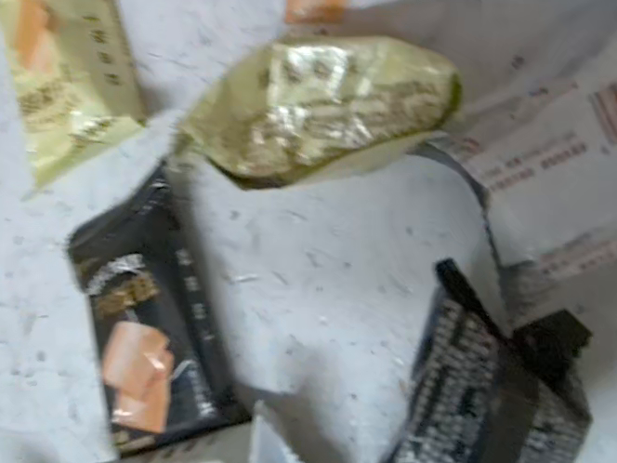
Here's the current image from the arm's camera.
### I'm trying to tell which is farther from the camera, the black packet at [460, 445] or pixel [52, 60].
Pixel [52, 60] sits farther back.

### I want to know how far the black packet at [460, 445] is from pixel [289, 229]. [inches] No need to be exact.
Close to 3 inches.

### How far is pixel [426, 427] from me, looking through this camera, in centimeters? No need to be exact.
That's 14 centimeters.

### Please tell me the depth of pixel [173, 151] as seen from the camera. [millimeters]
The camera is 192 millimeters from pixel [173, 151].

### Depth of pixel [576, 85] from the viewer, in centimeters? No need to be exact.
Estimated at 14 centimeters.

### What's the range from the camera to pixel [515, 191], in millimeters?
Maybe 144 millimeters.

